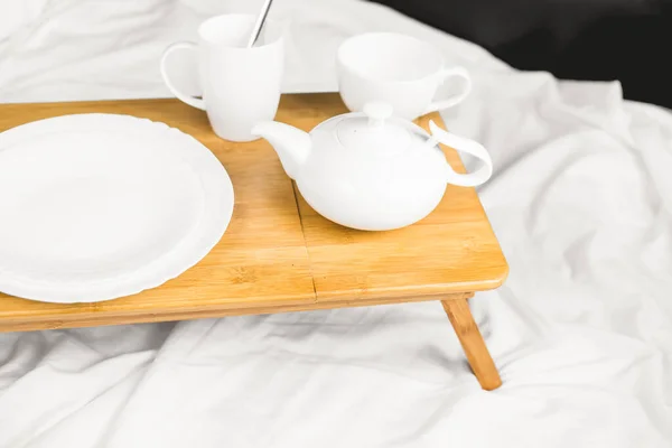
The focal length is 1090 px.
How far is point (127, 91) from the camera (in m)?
1.37
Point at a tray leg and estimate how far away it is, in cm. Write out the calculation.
Pixel: (473, 343)
Edge pixels: (453, 299), (493, 389)
Apparent size = √((493 − 453)² + (389 − 299)²) = 98 px
Real size ≈ 9.6 cm
Depth = focal length × real size / apparent size = 1090 × 9.6 / 98 = 106.8 cm
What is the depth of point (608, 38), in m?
1.48
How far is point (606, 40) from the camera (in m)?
1.48
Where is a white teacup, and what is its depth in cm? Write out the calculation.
Pixel: (395, 74)
Edge pixels: (336, 62), (470, 89)
Apparent size = √((470 − 336)² + (89 − 62)²) = 137 px
Real size ≈ 14.2 cm
Depth = focal length × real size / apparent size = 1090 × 14.2 / 137 = 113.0 cm
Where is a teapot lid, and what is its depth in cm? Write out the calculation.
Pixel: (374, 129)
Edge pixels: (336, 128), (416, 137)
Apparent size = √((416 − 336)² + (137 − 128)²) = 81 px
Real size ≈ 7.2 cm
Depth = focal length × real size / apparent size = 1090 × 7.2 / 81 = 96.9 cm
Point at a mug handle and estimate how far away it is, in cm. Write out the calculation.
Pixel: (169, 83)
Edge pixels: (170, 45), (192, 106)
Apparent size = √((192 − 170)² + (106 − 45)²) = 65 px
Real size ≈ 6.7 cm
Depth = focal length × real size / apparent size = 1090 × 6.7 / 65 = 112.4 cm
